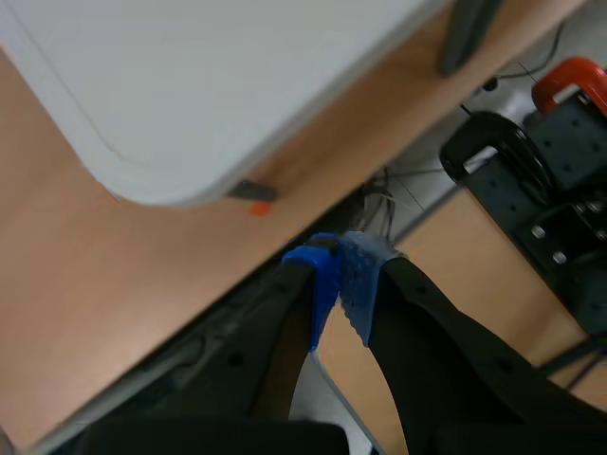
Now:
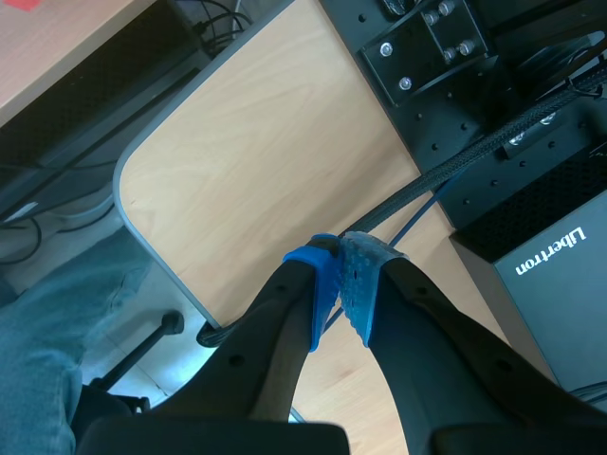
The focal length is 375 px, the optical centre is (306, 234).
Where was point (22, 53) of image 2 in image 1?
[257, 244]
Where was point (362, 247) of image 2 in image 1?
on the gripper
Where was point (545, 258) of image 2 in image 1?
out of view
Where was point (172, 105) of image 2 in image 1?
hidden
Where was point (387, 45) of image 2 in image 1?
[540, 229]
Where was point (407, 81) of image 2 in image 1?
[561, 255]
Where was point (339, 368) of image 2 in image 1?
out of view
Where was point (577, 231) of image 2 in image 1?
out of view
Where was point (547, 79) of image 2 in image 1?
out of view
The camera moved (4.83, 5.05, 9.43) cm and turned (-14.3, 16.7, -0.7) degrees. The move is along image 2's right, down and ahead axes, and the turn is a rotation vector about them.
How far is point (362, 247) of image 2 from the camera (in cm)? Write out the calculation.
In image 1: it moves with the camera, so can't triangulate
Estimated depth ≈ 12.0 cm
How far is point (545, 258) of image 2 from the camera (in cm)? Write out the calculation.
In image 1: out of view, so can't triangulate
Estimated depth ≈ 28.1 cm
